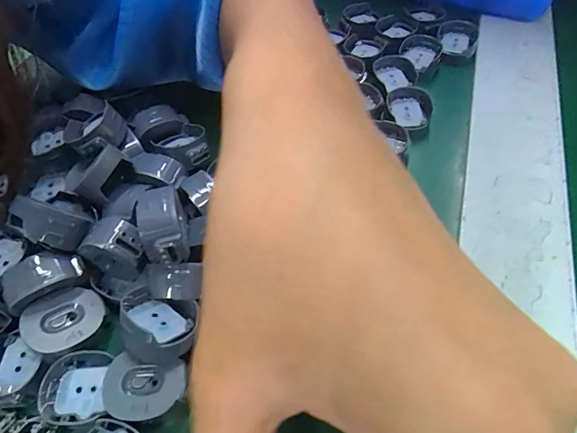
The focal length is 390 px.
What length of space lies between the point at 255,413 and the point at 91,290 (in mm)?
110

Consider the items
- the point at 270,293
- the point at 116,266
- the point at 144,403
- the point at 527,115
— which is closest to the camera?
the point at 270,293

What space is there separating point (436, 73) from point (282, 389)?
0.227 metres

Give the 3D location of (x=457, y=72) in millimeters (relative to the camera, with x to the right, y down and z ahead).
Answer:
(105, -89, 244)

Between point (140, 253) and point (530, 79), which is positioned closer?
point (140, 253)

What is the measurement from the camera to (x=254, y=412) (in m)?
0.080

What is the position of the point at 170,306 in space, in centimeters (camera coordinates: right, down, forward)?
(-4.5, 3.4, 15.0)

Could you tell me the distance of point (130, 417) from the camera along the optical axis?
0.134 meters

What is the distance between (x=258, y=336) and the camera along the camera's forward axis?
0.075 metres

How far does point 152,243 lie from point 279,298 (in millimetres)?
81

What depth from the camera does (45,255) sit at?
0.153m

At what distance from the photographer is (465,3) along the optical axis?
28.3 centimetres

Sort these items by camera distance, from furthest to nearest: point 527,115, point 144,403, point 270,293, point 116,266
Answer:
1. point 527,115
2. point 116,266
3. point 144,403
4. point 270,293

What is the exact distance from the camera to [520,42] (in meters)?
0.262

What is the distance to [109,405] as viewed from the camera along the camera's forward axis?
0.135 m

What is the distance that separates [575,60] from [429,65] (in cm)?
24.0

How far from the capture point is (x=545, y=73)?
9.66 inches

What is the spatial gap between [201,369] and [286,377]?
0.019 metres

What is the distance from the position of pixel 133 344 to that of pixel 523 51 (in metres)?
0.283

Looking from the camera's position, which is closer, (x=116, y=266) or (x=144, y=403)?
(x=144, y=403)

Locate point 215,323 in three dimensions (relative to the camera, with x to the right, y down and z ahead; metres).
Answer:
(-0.015, 0.022, 0.080)

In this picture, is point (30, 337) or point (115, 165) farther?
point (115, 165)

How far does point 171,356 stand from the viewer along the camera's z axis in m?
0.143
